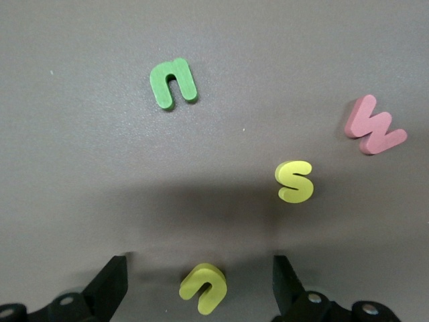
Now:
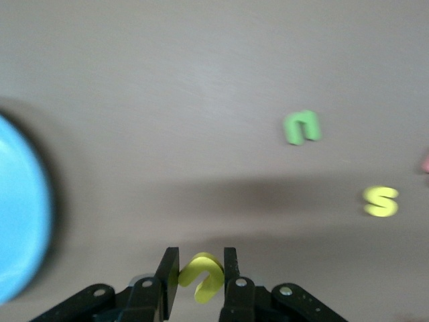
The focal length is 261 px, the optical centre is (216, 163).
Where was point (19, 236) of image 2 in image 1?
out of view
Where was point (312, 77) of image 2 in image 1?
[183, 13]
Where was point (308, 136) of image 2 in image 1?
[182, 96]
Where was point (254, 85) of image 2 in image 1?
[100, 28]
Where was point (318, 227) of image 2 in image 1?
[216, 229]
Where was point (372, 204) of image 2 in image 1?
[285, 187]
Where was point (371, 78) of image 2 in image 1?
[264, 11]
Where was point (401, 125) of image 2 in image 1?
[311, 74]
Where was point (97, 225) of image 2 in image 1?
out of view
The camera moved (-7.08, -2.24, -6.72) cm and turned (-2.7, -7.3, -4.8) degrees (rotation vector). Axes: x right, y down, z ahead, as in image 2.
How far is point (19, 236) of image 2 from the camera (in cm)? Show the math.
In image 1: out of view, so can't triangulate
Estimated depth: about 23.5 cm
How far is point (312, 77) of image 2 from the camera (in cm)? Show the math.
In image 1: (183, 13)
Lens distortion: small
Corrected for the turn = (183, 13) rotated by (2.7, 7.3, 4.8) degrees = (229, -4)
Parallax in x = 229 - 312 = -83 px
Pixels from centre = 229 - 216 = 13 px
Depth = (focal length * move right - pixels from centre * move ahead) / parallax = (261 * (-7.08) - 13 * (-6.72)) / (-83) = (-1847.88 - (-87.36)) / (-83) = -1760.52 / (-83) = 21.2 cm
